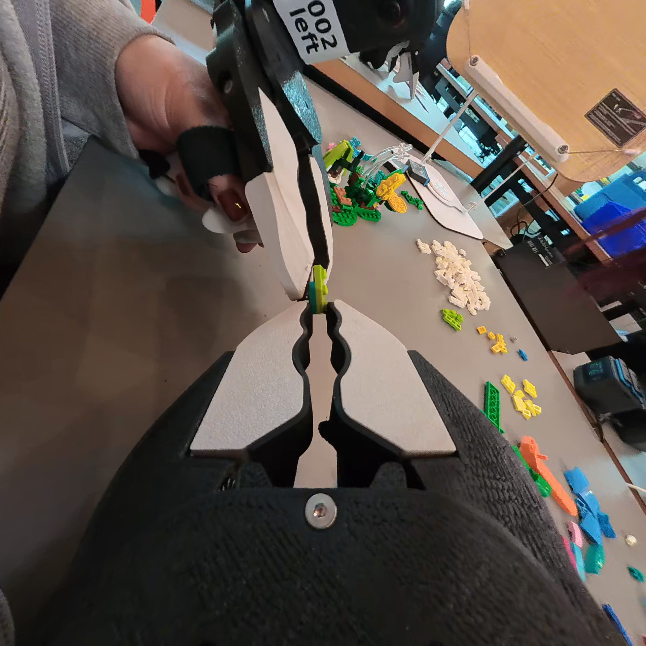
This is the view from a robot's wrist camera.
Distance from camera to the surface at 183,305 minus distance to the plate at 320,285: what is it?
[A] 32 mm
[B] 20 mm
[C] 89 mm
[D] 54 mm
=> A
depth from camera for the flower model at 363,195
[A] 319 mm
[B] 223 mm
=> A
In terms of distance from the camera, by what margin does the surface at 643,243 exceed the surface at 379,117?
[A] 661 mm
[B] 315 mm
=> A
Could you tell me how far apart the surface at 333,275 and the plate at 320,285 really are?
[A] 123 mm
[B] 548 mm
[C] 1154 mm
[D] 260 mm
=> A
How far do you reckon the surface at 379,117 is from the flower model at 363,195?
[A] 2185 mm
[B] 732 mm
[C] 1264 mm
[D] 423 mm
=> D
